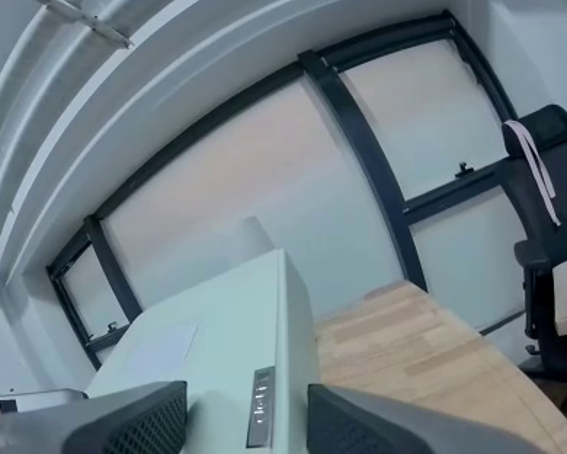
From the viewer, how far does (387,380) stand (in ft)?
1.013

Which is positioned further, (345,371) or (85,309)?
(85,309)

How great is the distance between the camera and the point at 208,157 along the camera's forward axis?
1.139 m

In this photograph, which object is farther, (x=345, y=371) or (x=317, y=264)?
(x=317, y=264)

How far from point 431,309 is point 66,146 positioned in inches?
63.04

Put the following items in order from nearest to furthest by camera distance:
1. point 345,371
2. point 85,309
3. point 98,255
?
point 345,371 → point 98,255 → point 85,309

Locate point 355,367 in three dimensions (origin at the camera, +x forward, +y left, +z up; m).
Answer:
(0.378, -0.154, -0.270)

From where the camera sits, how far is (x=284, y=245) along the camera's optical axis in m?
1.091

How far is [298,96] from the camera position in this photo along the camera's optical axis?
1.069 meters

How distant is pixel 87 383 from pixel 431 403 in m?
2.424

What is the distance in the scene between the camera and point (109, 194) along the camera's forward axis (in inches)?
46.51

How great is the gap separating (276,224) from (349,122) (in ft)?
1.867

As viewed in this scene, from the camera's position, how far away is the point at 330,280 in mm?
1061

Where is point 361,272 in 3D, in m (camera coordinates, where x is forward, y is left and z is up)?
(1.039, -0.380, -0.209)

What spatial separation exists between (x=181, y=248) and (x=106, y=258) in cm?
60.9

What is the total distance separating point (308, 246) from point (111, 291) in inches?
57.98

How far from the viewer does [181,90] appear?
0.836m

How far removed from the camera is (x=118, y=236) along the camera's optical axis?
1.252 meters

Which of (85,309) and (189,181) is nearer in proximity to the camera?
(189,181)

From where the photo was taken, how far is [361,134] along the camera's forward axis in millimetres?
967

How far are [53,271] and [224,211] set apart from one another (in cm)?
182.2

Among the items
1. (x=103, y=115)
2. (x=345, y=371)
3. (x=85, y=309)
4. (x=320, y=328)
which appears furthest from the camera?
(x=85, y=309)

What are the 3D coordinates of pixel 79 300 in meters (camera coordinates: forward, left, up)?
(1.372, 1.794, -0.559)
